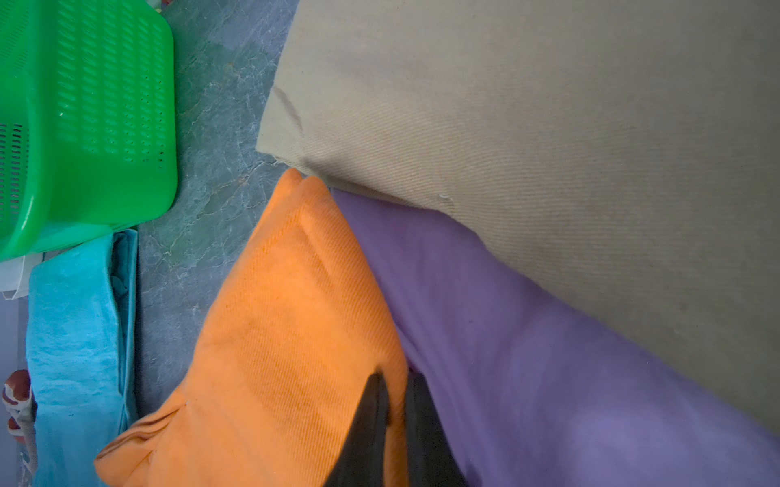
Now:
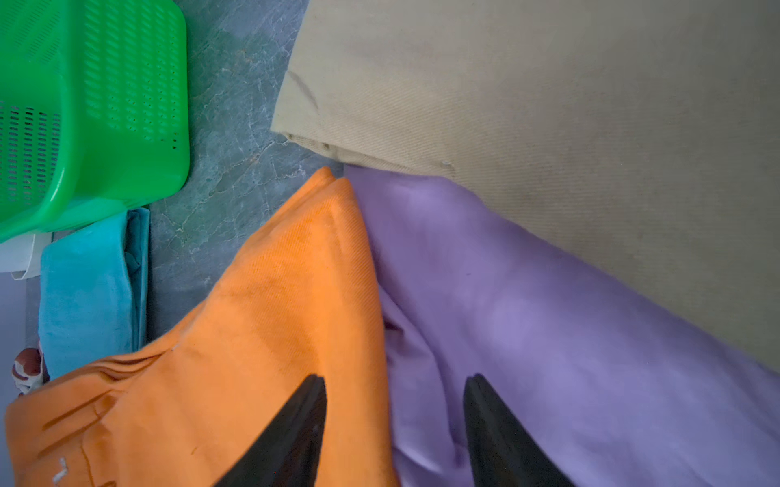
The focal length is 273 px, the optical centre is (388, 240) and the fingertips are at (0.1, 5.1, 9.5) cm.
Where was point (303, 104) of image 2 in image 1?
[288, 124]
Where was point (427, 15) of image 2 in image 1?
[423, 26]
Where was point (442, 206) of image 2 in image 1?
[443, 241]
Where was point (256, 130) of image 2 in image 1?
[245, 149]
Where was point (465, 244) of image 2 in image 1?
[471, 285]
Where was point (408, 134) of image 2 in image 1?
[400, 163]
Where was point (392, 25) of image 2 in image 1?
[385, 39]
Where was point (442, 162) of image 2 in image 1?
[439, 195]
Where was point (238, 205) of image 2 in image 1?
[227, 228]
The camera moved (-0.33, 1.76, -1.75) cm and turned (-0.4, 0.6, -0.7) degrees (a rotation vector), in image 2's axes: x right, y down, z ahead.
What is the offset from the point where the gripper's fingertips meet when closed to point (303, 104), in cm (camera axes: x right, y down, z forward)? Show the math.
In image 1: (288, 124)
Lens distortion: small, but non-square pixels can throw off triangulation
Depth ≈ 17.0 cm
Right of the camera ≈ -5.3 cm
Down from the camera ≈ -7.9 cm
Offset = (right, down, depth) - fingertips = (-5.3, -7.9, 17.0) - (0.1, 5.1, 9.5) = (-5.4, -13.0, 7.5) cm
Would the fingertips close on that exact spot? no
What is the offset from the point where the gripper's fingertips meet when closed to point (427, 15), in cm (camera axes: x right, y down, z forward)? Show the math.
In image 1: (423, 26)
Lens distortion: small, but non-square pixels can throw off triangulation
Depth ≈ 14.6 cm
Right of the camera ≈ 2.1 cm
Down from the camera ≈ -11.2 cm
Offset = (right, down, depth) - fingertips = (2.1, -11.2, 14.6) - (0.1, 5.1, 9.5) = (2.0, -16.3, 5.1) cm
Would the fingertips close on that exact spot? no
